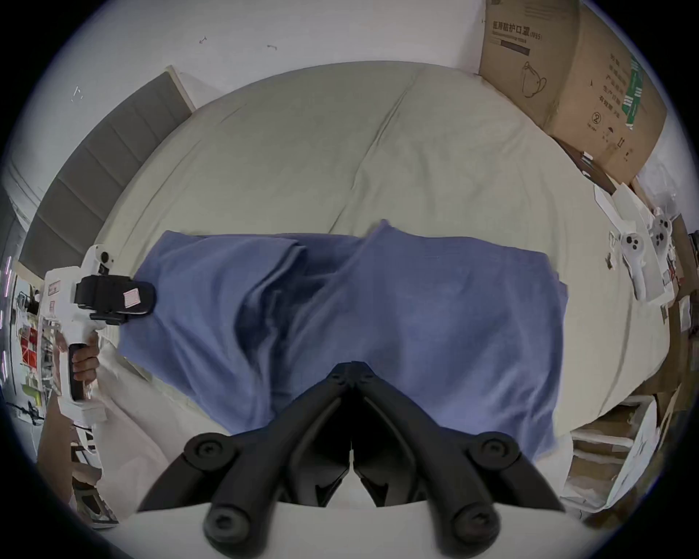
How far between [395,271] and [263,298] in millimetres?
119

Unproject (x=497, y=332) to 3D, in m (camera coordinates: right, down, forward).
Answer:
(0.124, 0.043, 0.141)

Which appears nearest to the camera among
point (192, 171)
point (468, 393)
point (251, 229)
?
point (468, 393)

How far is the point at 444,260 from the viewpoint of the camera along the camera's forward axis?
0.17m

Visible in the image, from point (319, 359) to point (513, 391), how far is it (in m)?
0.17

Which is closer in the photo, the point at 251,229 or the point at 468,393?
the point at 468,393

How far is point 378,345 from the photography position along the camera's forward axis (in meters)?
0.15

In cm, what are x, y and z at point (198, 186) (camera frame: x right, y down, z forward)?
(-26.3, -16.3, 27.3)

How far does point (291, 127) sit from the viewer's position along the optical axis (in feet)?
0.98

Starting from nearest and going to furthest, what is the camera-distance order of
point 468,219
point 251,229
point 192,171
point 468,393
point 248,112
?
point 468,393 → point 468,219 → point 251,229 → point 192,171 → point 248,112

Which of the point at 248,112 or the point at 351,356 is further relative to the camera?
the point at 248,112

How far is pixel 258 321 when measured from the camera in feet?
0.55

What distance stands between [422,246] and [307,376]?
0.15 m

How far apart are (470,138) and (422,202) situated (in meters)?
0.19

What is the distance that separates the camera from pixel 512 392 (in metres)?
0.12

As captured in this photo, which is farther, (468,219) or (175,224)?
(175,224)

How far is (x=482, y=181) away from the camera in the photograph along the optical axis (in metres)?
0.20

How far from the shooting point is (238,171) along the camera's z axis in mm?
265

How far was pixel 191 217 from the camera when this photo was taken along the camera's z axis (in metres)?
0.24

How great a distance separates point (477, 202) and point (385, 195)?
10.5cm

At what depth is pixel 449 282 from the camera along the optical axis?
0.16 meters

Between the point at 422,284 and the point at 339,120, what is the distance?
31.4 centimetres

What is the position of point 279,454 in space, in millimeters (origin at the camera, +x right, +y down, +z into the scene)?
(-20, 49, 42)
